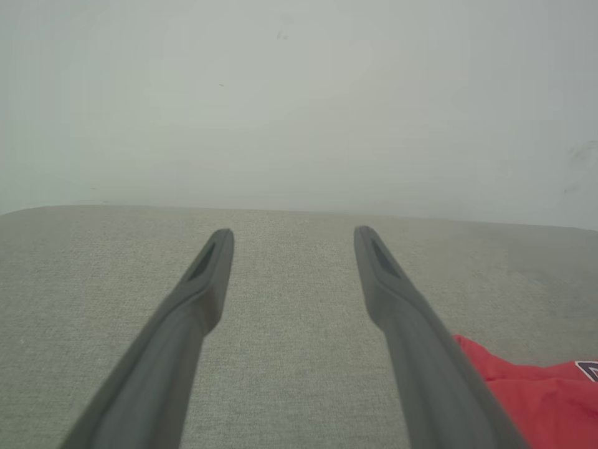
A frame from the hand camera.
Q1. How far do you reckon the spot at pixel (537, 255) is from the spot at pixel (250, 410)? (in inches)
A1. 17.3 inches

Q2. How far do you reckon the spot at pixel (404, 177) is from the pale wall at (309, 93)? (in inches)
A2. 11.1 inches

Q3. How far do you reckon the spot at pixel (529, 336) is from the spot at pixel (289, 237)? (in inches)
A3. 10.9 inches

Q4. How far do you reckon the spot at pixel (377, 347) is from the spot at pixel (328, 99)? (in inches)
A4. 18.9 inches

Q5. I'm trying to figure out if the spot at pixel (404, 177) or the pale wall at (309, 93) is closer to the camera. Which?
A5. the pale wall at (309, 93)

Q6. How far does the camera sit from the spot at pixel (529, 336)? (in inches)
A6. 11.2 inches

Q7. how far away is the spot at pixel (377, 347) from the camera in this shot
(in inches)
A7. 10.3 inches

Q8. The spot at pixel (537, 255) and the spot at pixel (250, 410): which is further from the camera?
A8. the spot at pixel (537, 255)

